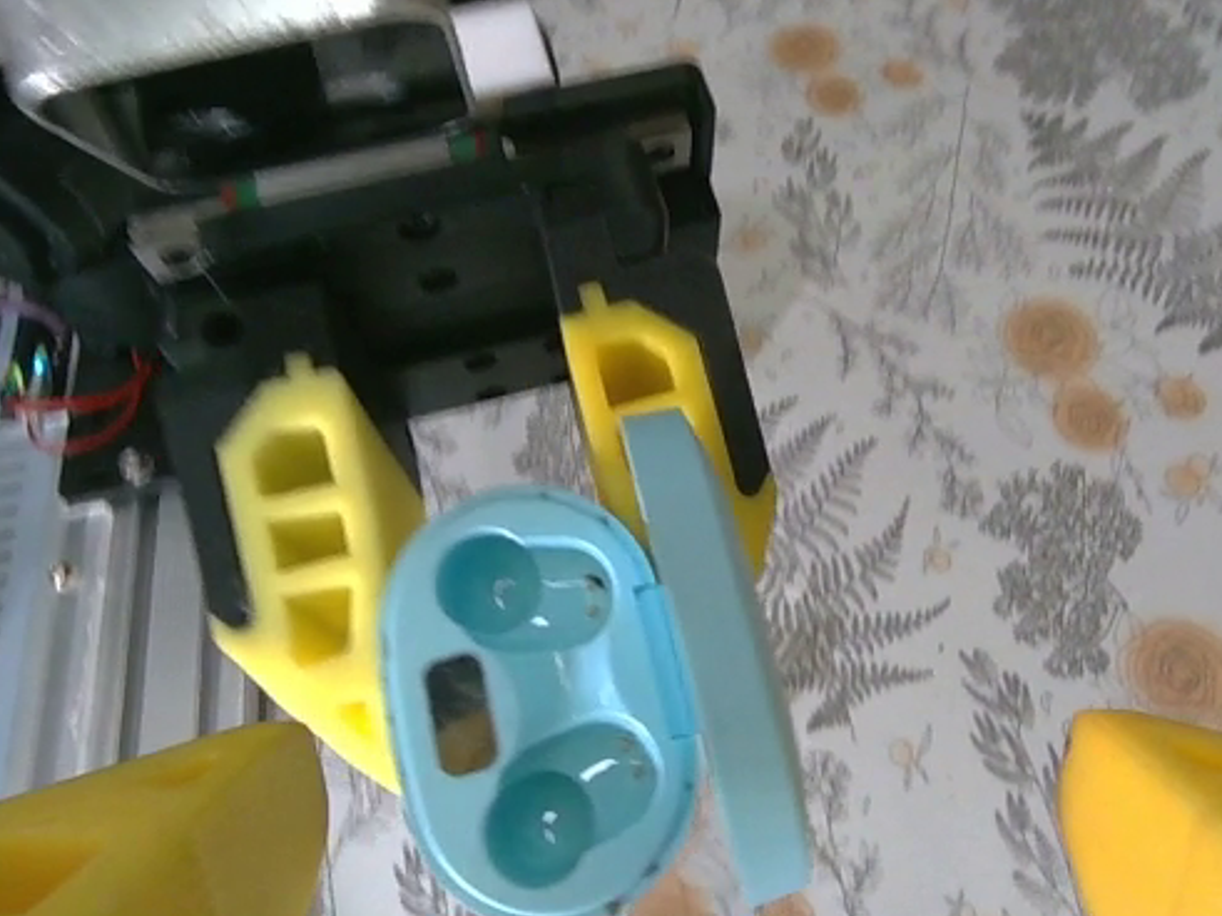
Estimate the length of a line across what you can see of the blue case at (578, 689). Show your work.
True size ≈ 5.6 cm
Edges: (528, 489), (631, 899)
Apparent size = √((631 - 528)² + (899 - 489)²) = 423 px
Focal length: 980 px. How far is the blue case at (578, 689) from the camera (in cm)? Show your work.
Distance = focal length · true size / apparent size = 980 · 5.6 / 423 = 13.0 cm
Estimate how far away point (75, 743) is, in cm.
35.7
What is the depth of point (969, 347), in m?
0.419
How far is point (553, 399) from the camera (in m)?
0.422
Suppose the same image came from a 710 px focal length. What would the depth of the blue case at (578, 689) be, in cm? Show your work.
Distance = focal length · true size / apparent size = 710 · 5.6 / 423 = 9.4 cm
